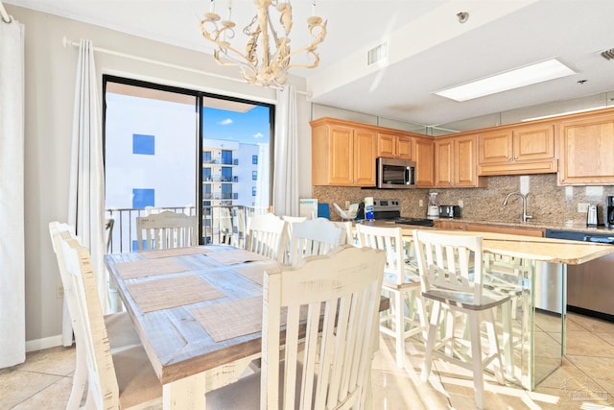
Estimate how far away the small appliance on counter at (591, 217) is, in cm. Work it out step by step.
Edge pixels: (592, 203), (592, 227)
Physical size ≈ 26.8 cm
Size in pixels = 227 − 203 = 24 px
Focal length ≈ 320 px
Depth = focal length × physical size ÷ size in pixels = 320 × 26.8 ÷ 24 = 357.3 cm
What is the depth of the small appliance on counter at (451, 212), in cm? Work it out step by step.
Edge pixels: (439, 211), (460, 212)
Physical size ≈ 33.9 cm
Size in pixels = √((460 − 439)² + (212 − 211)²) = 21 px
Depth = focal length × physical size ÷ size in pixels = 320 × 33.9 ÷ 21 = 516.6 cm
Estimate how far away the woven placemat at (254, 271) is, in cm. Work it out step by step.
Edge pixels: (236, 267), (279, 265)
Physical size ≈ 23.2 cm
Size in pixels = √((279 − 236)² + (267 − 265)²) = 43 px
Depth = focal length × physical size ÷ size in pixels = 320 × 23.2 ÷ 43 = 172.7 cm
